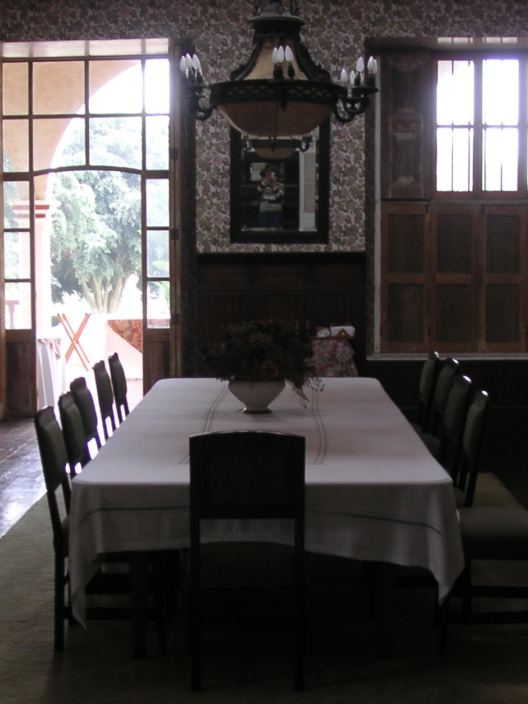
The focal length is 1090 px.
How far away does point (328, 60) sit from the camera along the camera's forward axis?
9017 mm

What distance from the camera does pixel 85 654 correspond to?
4186 millimetres

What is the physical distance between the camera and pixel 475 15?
8.94m

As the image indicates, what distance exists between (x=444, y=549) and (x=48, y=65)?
7.17 m

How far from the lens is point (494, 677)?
12.8 feet

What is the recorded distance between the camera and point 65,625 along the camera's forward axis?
454 cm

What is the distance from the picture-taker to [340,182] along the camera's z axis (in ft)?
29.7

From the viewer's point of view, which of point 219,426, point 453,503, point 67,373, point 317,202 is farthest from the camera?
point 67,373

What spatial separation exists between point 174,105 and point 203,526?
5974mm

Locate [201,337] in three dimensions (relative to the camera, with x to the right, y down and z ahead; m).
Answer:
(-0.53, -0.12, 9.22)

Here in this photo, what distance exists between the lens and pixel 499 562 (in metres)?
5.31

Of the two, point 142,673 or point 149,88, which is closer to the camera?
point 142,673

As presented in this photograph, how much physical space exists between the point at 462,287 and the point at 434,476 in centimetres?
592

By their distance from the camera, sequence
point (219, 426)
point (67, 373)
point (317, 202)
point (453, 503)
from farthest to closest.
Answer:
point (67, 373) → point (317, 202) → point (219, 426) → point (453, 503)

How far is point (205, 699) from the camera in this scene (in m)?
3.73

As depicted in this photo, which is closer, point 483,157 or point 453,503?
point 453,503

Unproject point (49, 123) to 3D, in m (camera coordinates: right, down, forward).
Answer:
(-1.87, -2.00, 9.63)

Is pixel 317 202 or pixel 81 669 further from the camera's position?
pixel 317 202

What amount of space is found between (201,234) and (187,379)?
2.92m

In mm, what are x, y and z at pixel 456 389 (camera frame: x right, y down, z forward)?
(946, 184, 5339)

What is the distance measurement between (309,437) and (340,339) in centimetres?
402

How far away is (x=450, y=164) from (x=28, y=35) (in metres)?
3.74

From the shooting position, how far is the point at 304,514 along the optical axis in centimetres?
369
